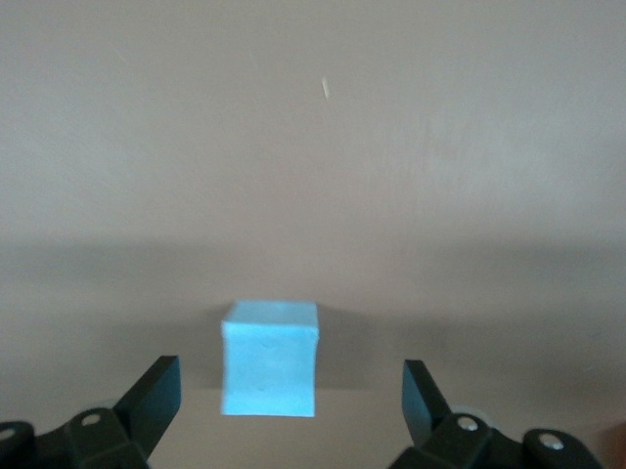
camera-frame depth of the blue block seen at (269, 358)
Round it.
0.24m.
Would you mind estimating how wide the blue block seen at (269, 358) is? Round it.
0.06m.
